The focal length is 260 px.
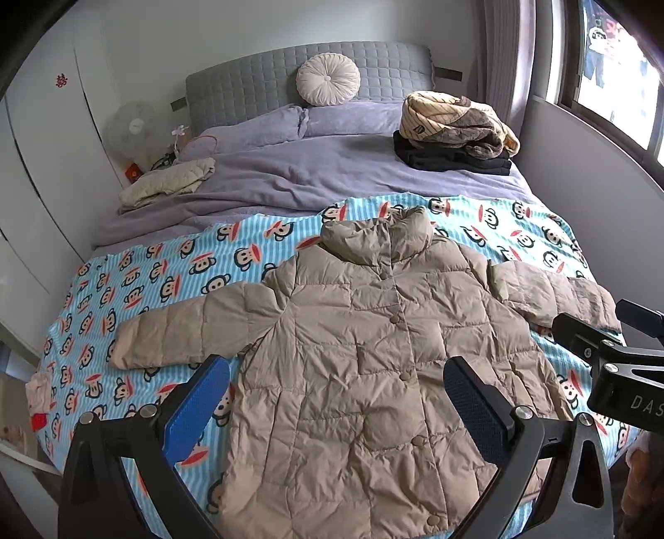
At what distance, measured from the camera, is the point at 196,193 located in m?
0.722

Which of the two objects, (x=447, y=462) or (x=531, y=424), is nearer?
(x=531, y=424)

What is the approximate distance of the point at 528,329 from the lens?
34.8 cm

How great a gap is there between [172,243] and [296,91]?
1.241 m

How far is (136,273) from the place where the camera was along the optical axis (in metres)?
0.577

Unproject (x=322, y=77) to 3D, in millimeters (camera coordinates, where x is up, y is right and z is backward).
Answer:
(1135, -62, -1075)

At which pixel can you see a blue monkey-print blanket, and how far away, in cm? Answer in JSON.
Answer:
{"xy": [174, 274], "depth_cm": 55.1}

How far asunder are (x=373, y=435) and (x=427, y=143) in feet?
2.660

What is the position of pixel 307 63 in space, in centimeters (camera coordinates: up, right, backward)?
(126.3, -15.0, -106.0)

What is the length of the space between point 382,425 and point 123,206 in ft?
3.863

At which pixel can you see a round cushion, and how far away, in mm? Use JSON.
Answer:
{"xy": [328, 81], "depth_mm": 1084}

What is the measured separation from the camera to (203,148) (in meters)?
0.981

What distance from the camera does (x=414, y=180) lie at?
0.679m

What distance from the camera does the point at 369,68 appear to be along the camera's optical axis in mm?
1080

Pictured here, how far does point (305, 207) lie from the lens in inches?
26.01

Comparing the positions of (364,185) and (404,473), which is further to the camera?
(364,185)

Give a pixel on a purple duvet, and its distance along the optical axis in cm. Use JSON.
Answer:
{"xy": [311, 174], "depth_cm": 74.3}

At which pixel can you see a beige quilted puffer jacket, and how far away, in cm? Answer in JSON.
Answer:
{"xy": [365, 353], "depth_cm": 37.4}

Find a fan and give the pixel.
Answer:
(133,129)

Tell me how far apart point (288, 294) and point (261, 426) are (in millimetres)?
229

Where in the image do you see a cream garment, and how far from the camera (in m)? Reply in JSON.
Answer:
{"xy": [166, 183], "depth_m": 0.773}

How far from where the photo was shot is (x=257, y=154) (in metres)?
0.819

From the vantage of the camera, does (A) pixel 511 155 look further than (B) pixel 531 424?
Yes
